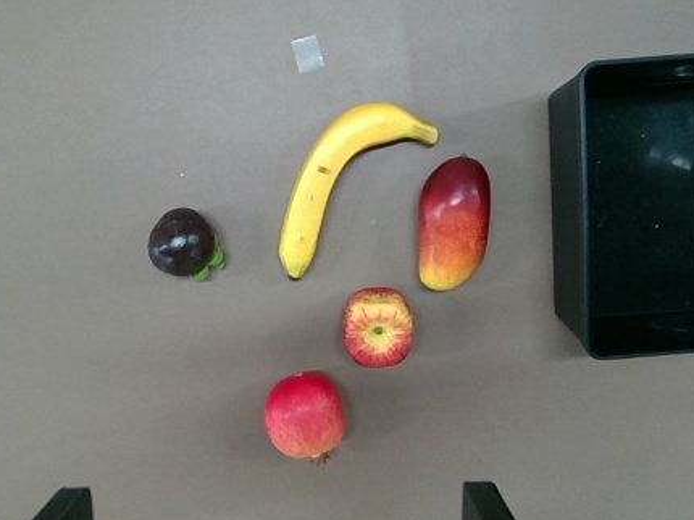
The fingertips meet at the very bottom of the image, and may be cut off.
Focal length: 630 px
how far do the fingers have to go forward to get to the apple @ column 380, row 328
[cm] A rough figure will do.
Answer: 39
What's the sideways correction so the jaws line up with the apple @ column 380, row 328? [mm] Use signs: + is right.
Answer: 61
